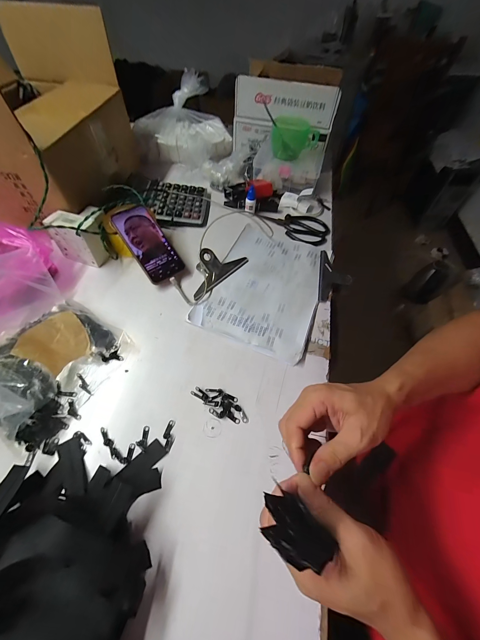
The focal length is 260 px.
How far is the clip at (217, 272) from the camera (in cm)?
51.7
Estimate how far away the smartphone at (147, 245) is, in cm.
50.8
